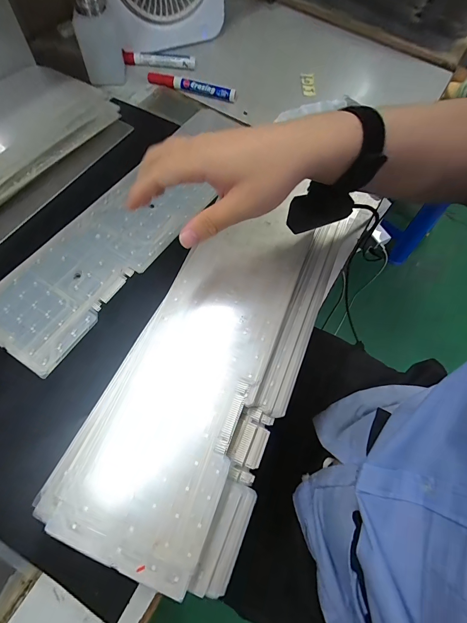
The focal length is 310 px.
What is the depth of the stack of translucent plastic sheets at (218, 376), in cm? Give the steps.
Endpoints: (359, 209), (164, 595)
Physical size ≈ 43.0 cm
Size in pixels = √((359 − 164)² + (595 − 209)²) = 432 px
Distance from the camera = focal length × physical size / size in pixels = 310 × 43.0 / 432 = 30.9 cm
